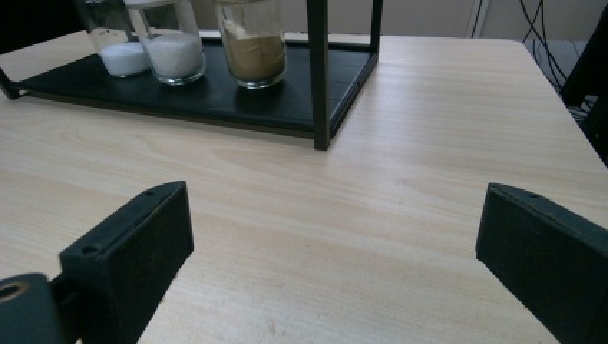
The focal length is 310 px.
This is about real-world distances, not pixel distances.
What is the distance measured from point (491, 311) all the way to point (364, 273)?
5.7 centimetres

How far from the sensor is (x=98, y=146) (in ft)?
0.880

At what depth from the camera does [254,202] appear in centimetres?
20.0

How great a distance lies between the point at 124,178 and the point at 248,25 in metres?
0.162

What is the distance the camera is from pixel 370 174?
21.6cm

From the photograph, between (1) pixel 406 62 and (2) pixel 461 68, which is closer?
(2) pixel 461 68

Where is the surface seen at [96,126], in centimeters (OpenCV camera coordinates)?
(-19.8, -4.3, 29.7)

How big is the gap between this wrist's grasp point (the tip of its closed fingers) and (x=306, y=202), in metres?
0.086

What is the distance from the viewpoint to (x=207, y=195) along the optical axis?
0.686 ft

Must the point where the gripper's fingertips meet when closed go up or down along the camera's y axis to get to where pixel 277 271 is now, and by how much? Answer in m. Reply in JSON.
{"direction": "down", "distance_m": 0.045}

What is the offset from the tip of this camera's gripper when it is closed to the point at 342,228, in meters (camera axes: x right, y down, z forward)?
(0.013, 0.026, 0.067)

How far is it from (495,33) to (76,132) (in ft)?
5.318

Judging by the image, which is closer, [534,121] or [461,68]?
[534,121]

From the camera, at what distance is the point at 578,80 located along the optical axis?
1.068 meters

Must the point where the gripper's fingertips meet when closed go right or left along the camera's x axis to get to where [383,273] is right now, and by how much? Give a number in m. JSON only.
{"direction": "right", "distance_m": 0.031}

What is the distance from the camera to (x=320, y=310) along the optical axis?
0.142m

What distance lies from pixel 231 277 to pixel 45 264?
0.109 meters

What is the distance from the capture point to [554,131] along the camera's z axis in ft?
0.794

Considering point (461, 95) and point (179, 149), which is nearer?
point (179, 149)

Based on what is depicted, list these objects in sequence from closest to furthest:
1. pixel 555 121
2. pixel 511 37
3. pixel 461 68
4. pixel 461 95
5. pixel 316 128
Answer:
pixel 316 128 < pixel 555 121 < pixel 461 95 < pixel 461 68 < pixel 511 37

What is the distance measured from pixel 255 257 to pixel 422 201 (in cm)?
10.5

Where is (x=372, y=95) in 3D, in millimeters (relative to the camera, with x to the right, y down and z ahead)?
(69, -77, 312)

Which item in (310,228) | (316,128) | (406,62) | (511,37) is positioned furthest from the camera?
(511,37)

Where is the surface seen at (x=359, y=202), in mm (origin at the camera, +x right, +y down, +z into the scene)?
(35, 19, 194)

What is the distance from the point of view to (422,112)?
279 mm

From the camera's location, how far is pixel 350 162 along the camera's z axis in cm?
22.7

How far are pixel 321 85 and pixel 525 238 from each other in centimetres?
15.6
